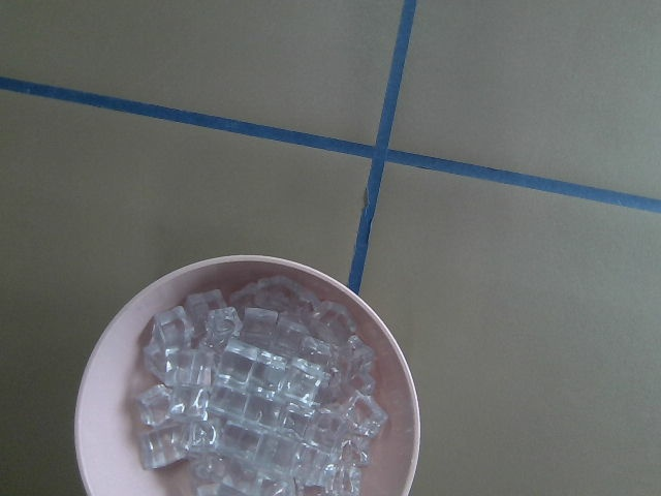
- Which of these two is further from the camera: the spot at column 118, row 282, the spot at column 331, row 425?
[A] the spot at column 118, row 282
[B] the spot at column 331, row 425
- A
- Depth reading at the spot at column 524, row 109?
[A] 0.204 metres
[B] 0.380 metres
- B
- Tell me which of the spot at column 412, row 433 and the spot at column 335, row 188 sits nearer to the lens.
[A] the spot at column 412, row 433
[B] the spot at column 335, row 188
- A
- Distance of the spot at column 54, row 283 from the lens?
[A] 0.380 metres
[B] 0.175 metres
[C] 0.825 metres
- A
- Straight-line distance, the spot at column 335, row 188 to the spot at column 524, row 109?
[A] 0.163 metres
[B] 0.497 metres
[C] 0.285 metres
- A
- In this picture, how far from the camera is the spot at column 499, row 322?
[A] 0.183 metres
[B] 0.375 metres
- B
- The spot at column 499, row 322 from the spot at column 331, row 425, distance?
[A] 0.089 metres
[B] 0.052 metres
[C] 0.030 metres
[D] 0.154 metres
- D
